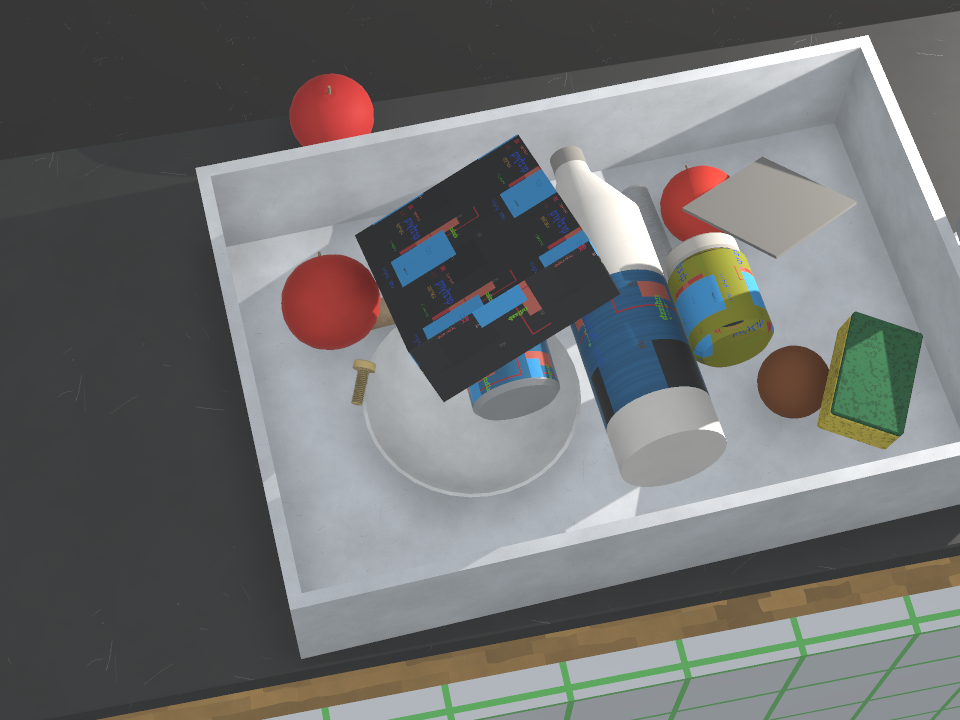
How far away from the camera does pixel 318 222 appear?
5.252 feet

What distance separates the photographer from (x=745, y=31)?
87.52 inches

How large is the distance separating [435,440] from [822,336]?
13.99 inches

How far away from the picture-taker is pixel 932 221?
4.903 ft

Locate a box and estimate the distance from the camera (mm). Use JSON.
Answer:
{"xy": [484, 268], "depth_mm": 1357}

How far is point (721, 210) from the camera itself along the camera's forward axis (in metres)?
1.526

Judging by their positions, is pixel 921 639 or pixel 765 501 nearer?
pixel 921 639

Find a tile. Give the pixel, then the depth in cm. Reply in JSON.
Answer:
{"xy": [769, 207], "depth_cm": 152.4}

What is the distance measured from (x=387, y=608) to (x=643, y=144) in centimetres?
50.9

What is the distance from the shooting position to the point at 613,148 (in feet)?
5.299

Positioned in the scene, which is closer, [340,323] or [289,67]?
[340,323]

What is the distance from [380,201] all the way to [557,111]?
181 millimetres

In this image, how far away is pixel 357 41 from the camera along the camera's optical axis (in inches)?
81.99

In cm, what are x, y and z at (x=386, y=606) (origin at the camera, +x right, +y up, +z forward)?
(-7.2, -18.9, 137.0)

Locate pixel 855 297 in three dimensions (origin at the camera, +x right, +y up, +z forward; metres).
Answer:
(0.334, 0.056, 1.589)

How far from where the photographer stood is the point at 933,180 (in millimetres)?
1650

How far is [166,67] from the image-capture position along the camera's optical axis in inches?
80.84

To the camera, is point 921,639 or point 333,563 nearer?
point 921,639

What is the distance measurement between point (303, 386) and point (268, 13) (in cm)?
62.9
